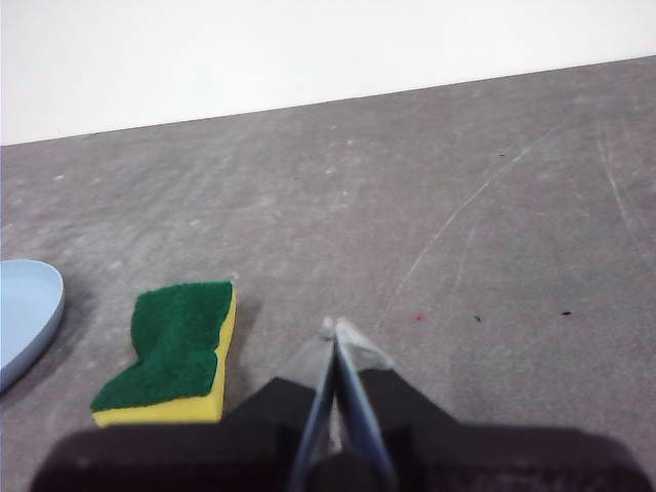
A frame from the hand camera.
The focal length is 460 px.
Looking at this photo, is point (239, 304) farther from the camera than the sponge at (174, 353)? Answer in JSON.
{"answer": true}
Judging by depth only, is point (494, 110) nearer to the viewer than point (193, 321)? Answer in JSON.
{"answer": false}
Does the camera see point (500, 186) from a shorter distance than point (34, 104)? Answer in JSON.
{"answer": true}
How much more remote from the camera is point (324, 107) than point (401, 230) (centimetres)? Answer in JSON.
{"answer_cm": 34.8}
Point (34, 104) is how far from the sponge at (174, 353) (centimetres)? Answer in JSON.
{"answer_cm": 78.2}
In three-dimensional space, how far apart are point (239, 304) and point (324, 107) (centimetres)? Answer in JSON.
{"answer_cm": 48.3}
